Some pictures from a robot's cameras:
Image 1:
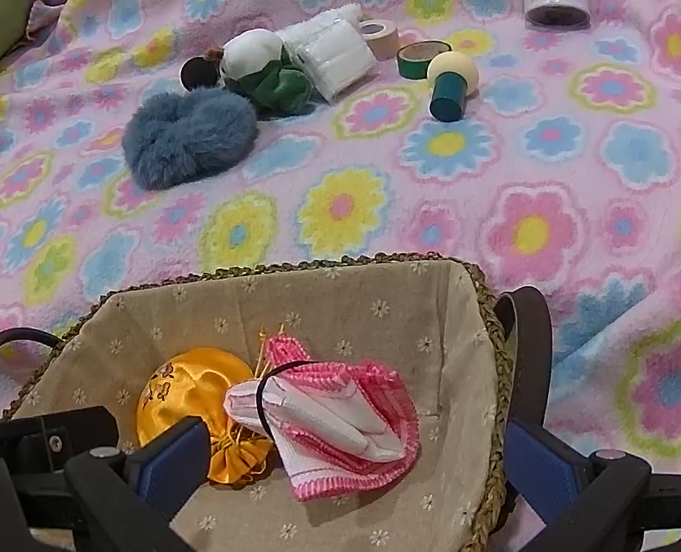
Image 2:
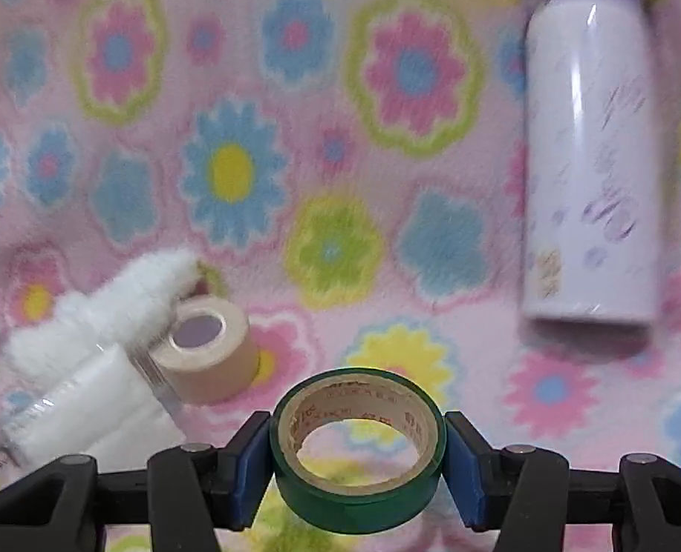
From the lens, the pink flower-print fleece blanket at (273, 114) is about 27.2 centimetres away.
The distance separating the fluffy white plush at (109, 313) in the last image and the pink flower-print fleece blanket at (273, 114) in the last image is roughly 12.6 centimetres.
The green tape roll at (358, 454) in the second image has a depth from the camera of 21.0 centimetres.
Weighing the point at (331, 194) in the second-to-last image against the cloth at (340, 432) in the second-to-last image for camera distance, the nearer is the cloth at (340, 432) in the second-to-last image.
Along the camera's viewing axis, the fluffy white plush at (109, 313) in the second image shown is 23.8 centimetres out.
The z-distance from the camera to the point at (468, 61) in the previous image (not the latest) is 38.1 centimetres.
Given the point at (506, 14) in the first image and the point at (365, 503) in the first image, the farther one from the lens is the point at (506, 14) in the first image.
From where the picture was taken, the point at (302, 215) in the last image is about 28.0 centimetres away.
